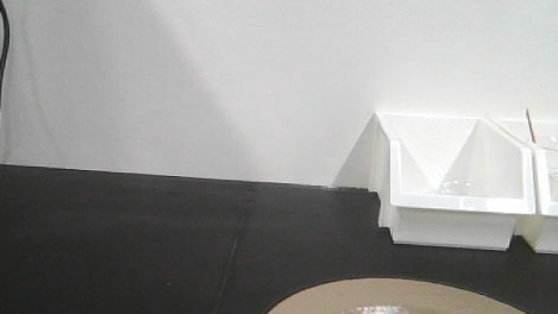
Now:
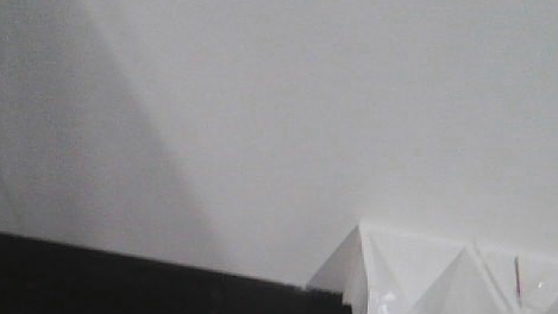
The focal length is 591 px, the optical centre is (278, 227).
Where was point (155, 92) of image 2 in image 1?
[172, 7]
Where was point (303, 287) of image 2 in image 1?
[330, 186]
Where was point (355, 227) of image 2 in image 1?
[372, 116]
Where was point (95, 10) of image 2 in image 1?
out of view
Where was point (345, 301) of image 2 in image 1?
[371, 190]
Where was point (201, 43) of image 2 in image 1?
out of view
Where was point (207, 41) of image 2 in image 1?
out of view
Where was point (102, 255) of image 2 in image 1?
[140, 174]
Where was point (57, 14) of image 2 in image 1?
out of view
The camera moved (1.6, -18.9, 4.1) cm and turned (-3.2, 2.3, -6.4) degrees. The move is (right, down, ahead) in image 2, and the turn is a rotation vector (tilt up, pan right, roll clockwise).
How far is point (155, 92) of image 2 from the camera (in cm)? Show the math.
Same point in image 1: (172, 7)
Lens distortion: small
Corrected for the turn = (172, 7) rotated by (3.2, -2.3, 6.4) degrees = (173, -45)
Disparity in y = -45 - 92 = -137 px
Pixels from centre = -45 - 227 = -272 px
Depth = (focal length * move down - pixels from centre * move ahead) / disparity = (591 * (-18.9) - (-272) * 4.1) / (-137) = (-11169.9 - (-1115.2)) / (-137) = -10054.7 / (-137) = 73.4 cm
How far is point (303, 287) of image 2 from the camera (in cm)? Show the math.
Same point in image 1: (330, 186)
Lens distortion: small
Corrected for the turn = (330, 186) rotated by (3.2, -2.3, 6.4) degrees = (313, 158)
Disparity in y = 158 - 287 = -129 px
Pixels from centre = 158 - 227 = -69 px
Depth = (focal length * move down - pixels from centre * move ahead) / disparity = (591 * (-18.9) - (-69) * 4.1) / (-129) = (-11169.9 - (-282.9)) / (-129) = -10887 / (-129) = 84.4 cm
